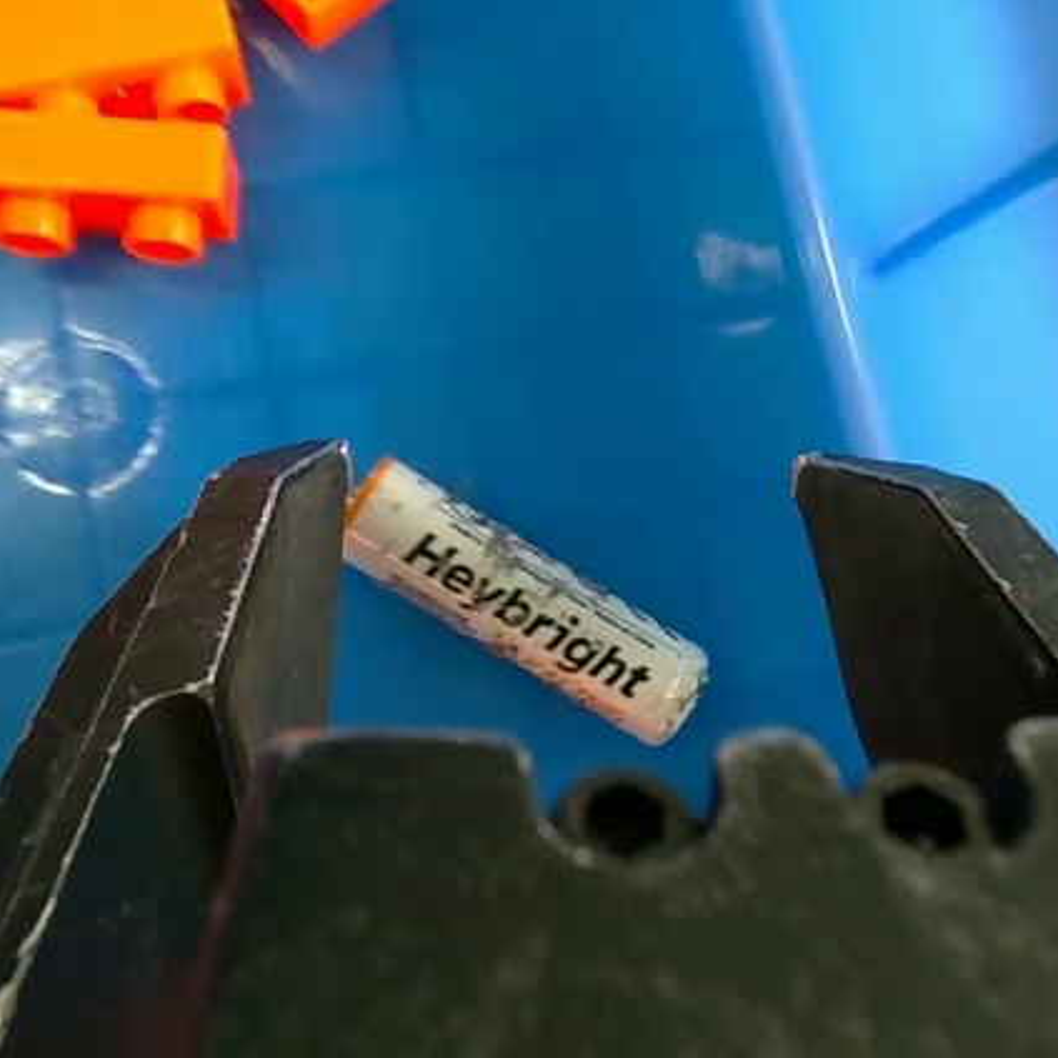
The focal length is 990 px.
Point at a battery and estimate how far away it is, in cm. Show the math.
Pixel: (523, 631)
Endpoints: (493, 648), (549, 559)
Span in pixels = sqrt((549 - 493)^2 + (648 - 559)^2) = 105 px
Actual span: about 1.3 cm
Distance = focal length * actual span / span in pixels = 990 * 1.3 / 105 = 12.3 cm
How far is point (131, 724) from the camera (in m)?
0.060
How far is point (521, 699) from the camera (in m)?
0.127
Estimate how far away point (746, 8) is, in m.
0.141
